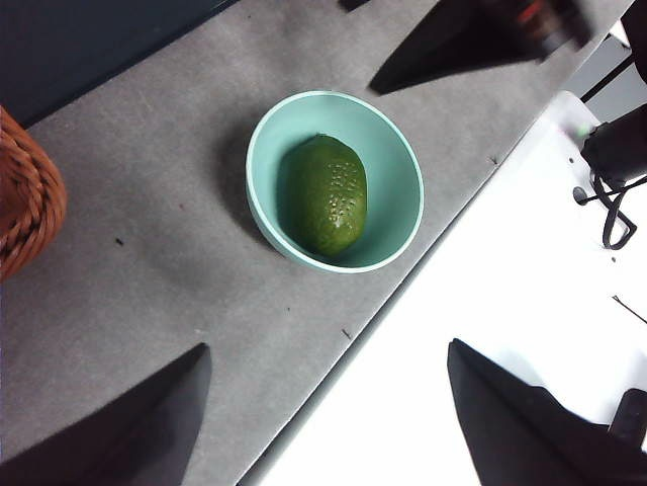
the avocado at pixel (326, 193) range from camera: 28 cm
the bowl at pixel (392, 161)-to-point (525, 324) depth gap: 6 cm
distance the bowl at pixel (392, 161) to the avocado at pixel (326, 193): 7 cm
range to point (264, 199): 31 cm
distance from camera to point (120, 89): 30 cm
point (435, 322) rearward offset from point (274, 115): 6 cm
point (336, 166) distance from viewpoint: 29 cm
